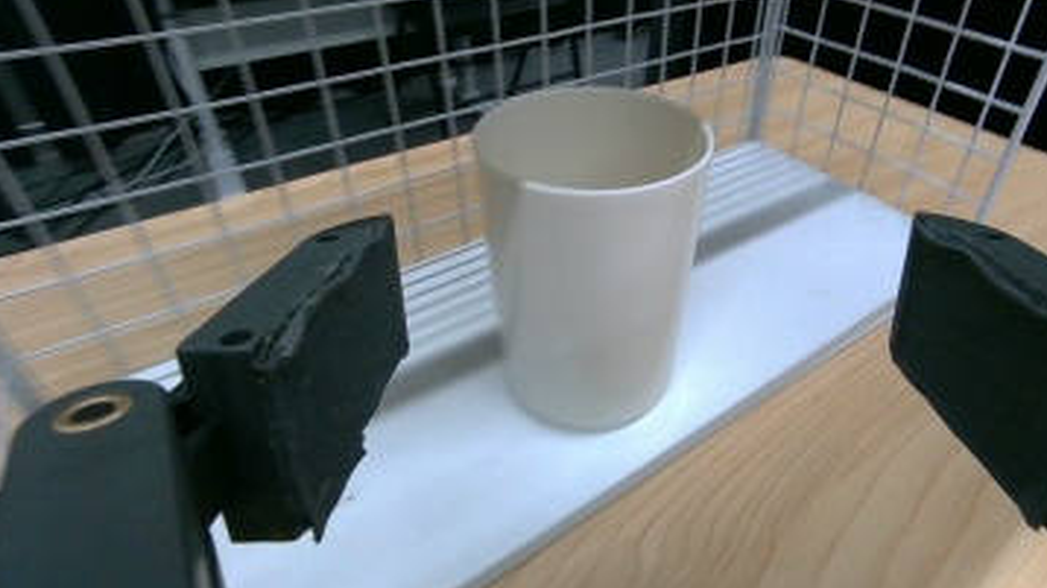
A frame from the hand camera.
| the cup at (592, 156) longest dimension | 123 millimeters |
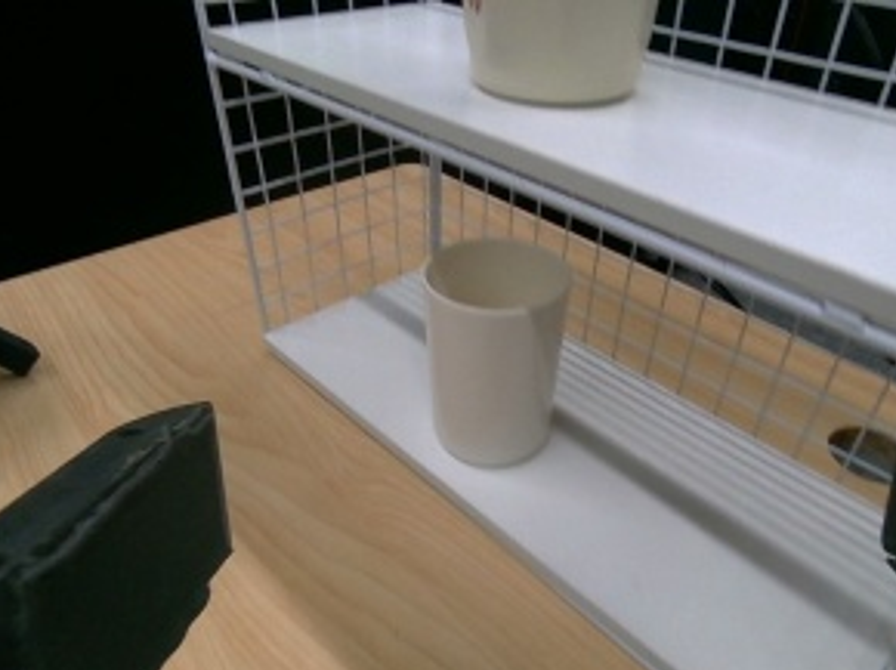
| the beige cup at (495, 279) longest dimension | 116 millimeters |
